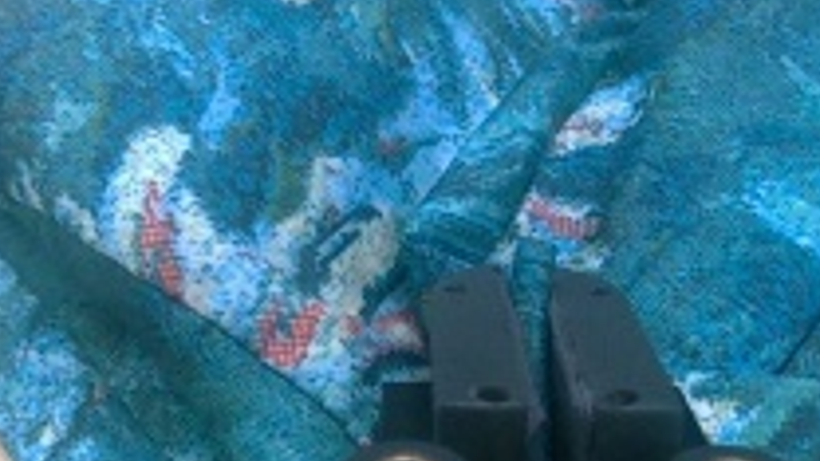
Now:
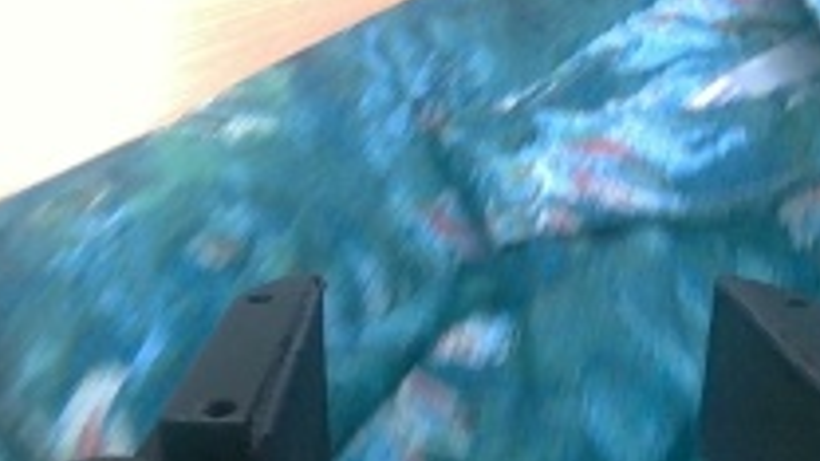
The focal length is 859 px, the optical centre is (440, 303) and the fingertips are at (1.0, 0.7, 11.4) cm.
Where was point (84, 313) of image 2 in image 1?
[120, 60]
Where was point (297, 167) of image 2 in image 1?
out of view
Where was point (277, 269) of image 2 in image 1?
[370, 17]
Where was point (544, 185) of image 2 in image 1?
out of view
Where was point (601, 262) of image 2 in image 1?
[765, 7]
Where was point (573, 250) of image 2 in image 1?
out of view
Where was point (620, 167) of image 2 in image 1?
out of view
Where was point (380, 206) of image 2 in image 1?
out of view
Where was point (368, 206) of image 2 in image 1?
out of view
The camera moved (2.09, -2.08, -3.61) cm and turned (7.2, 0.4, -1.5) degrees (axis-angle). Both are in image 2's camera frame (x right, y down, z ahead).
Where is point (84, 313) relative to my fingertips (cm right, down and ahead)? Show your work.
In image 1: (120, 60)
Lens distortion: small
Without the rotation = (120, 60) rotated by (-7.2, -0.4, 1.5) degrees = (127, 165)
Parallax in y = 165 - 313 = -148 px
Pixels from centre = 165 - 303 = -138 px
Depth = (focal length * move down - pixels from centre * move ahead) / parallax = (859 * (-2.08) - (-138) * (-3.61)) / (-148) = (-1786.72 - 498.18) / (-148) = -2284.9 / (-148) = 15.4 cm
Right of the camera = (x - centre x) * depth / focal length = (84 - 440) * 15.4 / 859 = -6.4 cm
Down from the camera = (y - centre y) * depth / focal length = (313 - 303) * 15.4 / 859 = 0.2 cm
Offset = (right, down, depth) - fingertips = (-6.4, 0.2, 15.4) - (1.0, 0.7, 11.4) = (-7.4, -0.5, 4.0) cm
If I closed now, would that point be between the fingertips? no
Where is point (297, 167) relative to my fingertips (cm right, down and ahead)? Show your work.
In image 1: out of view, so can't triangulate
Depth by eye ≈ 18.1 cm
Right of the camera = (x - centre x) * depth / focal length = (297 - 440) * 18.1 / 859 = -3.0 cm
Down from the camera = (y - centre y) * depth / focal length = (167 - 303) * 18.1 / 859 = -2.9 cm
Offset = (right, down, depth) - fingertips = (-3.0, -2.9, 18.1) - (1.0, 0.7, 11.4) = (-4.0, -3.6, 6.7) cm
If I closed now, would that point be between the fingertips? no
